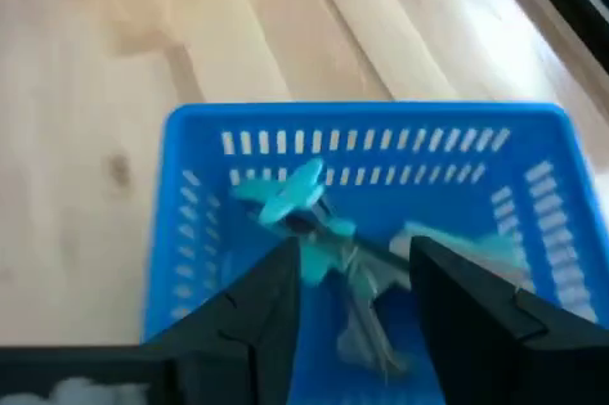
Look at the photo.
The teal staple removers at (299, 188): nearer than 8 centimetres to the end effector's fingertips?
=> Yes
